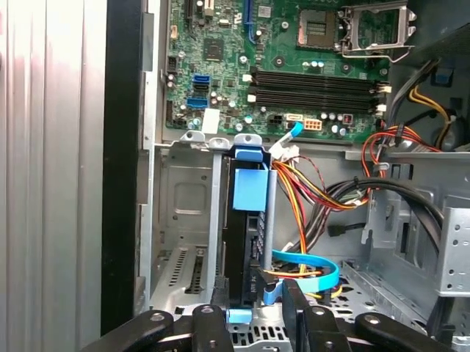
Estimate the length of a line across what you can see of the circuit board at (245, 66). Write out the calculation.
Real size ~ 23.9 cm
Endpoints: (167, 64), (387, 72)
Apparent size = sqrt((387 - 167)**2 + (72 - 64)**2) = 220 px
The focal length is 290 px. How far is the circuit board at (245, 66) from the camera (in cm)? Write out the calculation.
Distance from the camera = focal length * real size / apparent size = 290 * 23.9 / 220 = 31.5 cm
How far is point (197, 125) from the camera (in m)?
0.312
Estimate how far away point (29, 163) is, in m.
0.327
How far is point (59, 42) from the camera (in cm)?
31.8
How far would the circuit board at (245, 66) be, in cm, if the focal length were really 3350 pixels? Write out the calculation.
Distance from the camera = focal length * real size / apparent size = 3350 * 23.9 / 220 = 363.9 cm
